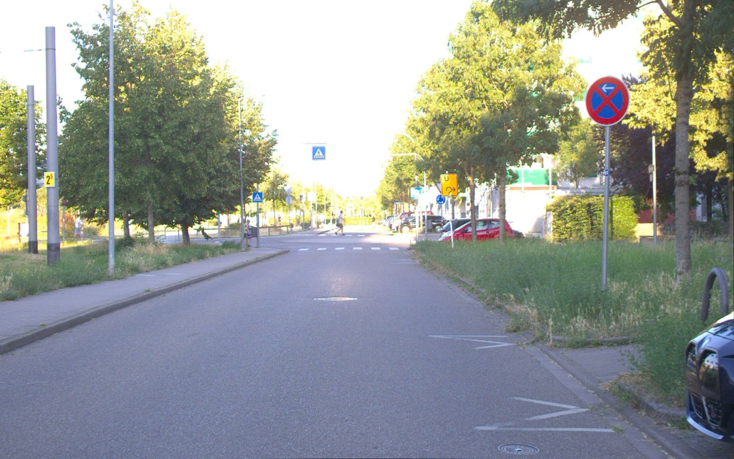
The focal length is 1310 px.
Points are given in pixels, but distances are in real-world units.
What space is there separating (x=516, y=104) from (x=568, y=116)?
2.09m

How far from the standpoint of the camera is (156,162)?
147 ft

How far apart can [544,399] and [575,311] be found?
464cm

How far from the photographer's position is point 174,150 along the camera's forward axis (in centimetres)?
4264

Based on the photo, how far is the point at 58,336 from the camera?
1663cm

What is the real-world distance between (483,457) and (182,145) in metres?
35.1

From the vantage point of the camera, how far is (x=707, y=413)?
7.81 meters

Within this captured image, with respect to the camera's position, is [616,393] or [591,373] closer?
[616,393]

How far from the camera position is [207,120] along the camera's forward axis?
144 feet

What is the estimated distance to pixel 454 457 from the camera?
8213 millimetres

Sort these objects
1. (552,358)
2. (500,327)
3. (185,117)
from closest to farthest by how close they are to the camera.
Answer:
(552,358) < (500,327) < (185,117)

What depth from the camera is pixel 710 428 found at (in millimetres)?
7617

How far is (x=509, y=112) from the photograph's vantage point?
137 ft

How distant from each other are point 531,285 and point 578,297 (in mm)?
3751

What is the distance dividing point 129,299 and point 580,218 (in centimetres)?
4106

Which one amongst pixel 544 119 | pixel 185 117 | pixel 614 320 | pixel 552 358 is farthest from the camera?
pixel 185 117

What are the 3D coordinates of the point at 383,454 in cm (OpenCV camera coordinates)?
(12, 145, 831)

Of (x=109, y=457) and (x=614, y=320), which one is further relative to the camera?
(x=614, y=320)

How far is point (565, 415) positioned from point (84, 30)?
36548 mm

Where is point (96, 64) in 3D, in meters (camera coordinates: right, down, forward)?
(-9.18, -5.45, 44.95)

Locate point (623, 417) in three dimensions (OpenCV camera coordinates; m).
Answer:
(1.96, 1.45, 9.91)

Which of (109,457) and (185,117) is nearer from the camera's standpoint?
(109,457)

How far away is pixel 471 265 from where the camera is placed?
28911 millimetres
